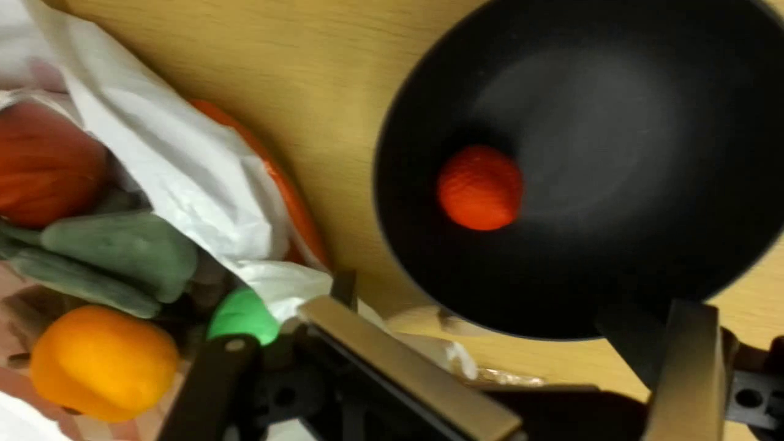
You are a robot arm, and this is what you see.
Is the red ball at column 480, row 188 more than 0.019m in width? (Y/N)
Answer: Y.
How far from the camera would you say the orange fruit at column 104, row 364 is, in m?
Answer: From the viewpoint of this photo, the orange fruit at column 104, row 364 is 0.24m away.
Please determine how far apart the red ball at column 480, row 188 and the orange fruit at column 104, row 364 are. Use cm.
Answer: In the real scene, the red ball at column 480, row 188 and the orange fruit at column 104, row 364 are separated by 22cm, point to point.
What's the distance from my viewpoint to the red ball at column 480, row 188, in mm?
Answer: The z-distance from the camera to the red ball at column 480, row 188 is 218mm.
